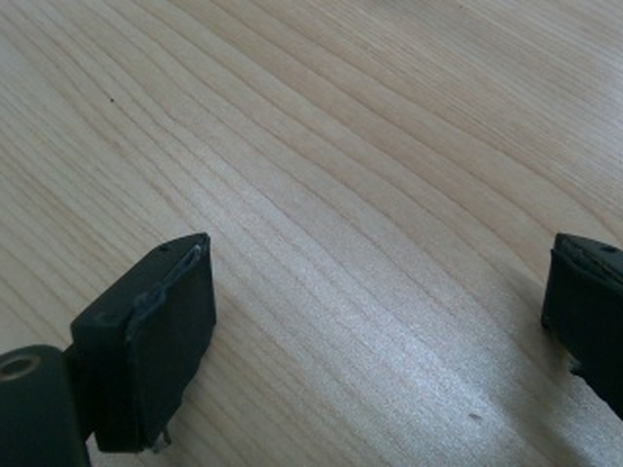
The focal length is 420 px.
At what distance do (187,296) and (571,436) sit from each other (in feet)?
0.278

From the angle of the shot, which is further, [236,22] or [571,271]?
[236,22]

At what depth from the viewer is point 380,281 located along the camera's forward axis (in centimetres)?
10.7

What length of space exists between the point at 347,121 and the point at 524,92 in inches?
2.36

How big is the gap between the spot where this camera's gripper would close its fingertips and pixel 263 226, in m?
0.031

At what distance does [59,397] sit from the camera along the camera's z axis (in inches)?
2.13

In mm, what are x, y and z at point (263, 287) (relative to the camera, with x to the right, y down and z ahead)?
(-12, 14, 108)

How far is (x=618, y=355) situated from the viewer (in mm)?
66

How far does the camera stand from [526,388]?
3.61 inches

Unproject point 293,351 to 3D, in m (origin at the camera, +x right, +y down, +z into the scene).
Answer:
(-0.004, 0.028, 0.100)

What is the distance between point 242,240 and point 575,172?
98mm

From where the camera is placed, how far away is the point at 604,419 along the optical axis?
0.087 m

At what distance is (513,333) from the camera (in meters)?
0.098

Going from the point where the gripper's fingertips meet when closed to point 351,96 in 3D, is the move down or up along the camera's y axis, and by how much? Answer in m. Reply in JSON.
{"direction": "up", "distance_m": 0.051}

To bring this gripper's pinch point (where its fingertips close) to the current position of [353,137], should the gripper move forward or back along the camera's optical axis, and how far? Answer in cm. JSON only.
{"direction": "forward", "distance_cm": 1.8}

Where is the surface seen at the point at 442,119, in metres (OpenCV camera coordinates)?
(0.042, -0.036, 0.131)

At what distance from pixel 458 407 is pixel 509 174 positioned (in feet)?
0.221

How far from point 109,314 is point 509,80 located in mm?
136

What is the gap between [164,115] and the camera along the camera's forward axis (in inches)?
5.48

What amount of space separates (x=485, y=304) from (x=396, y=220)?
3.2cm

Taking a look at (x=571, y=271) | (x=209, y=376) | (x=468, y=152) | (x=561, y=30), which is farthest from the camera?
(x=561, y=30)

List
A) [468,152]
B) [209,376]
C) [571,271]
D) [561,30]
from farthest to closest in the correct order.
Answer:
[561,30] > [468,152] > [209,376] > [571,271]

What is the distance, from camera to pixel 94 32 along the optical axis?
16.2cm

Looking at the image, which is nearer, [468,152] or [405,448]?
[405,448]

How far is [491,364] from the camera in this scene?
95 millimetres

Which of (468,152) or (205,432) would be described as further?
(468,152)

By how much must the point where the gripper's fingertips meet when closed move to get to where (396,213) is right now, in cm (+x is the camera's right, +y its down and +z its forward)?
(0.7, -1.2, 0.4)
